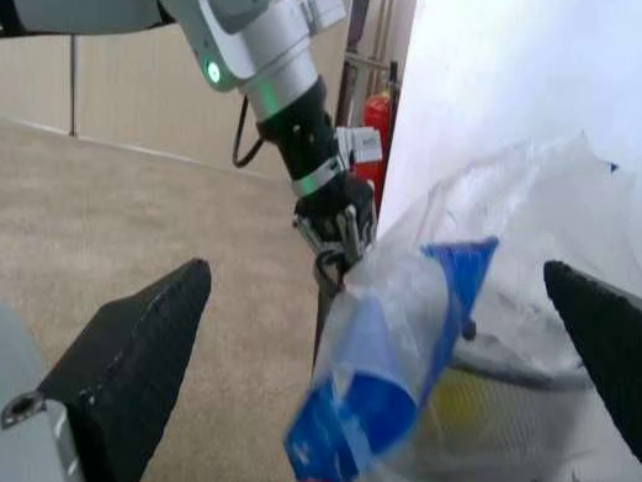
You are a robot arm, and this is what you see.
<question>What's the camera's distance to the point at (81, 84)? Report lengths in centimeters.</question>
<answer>about 200.8 cm</answer>
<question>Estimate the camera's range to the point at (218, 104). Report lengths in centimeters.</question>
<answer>about 213.3 cm</answer>
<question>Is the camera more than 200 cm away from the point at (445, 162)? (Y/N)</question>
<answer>N</answer>
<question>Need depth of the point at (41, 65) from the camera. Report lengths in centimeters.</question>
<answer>about 196.6 cm</answer>
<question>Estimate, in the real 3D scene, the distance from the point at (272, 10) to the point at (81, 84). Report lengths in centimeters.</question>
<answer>about 207.8 cm</answer>
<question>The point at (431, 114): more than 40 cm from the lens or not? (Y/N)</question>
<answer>Y</answer>
